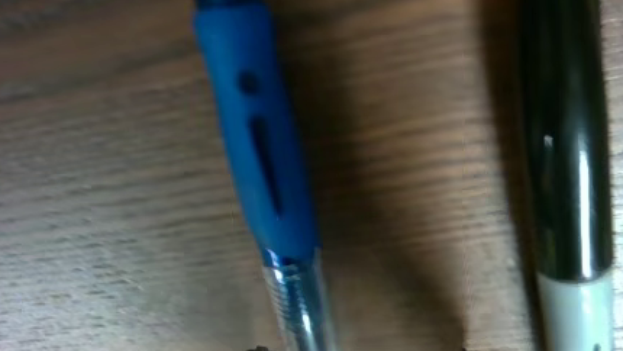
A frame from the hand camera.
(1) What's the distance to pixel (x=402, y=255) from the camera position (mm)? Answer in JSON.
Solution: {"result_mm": 89}
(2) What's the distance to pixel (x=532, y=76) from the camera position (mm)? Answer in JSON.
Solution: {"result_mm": 66}
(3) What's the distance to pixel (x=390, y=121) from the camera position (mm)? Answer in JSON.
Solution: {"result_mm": 79}
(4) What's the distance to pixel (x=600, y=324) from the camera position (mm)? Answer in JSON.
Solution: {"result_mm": 75}
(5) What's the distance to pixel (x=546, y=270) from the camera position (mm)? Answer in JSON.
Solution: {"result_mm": 75}
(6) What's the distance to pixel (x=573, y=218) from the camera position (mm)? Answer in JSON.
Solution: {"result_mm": 68}
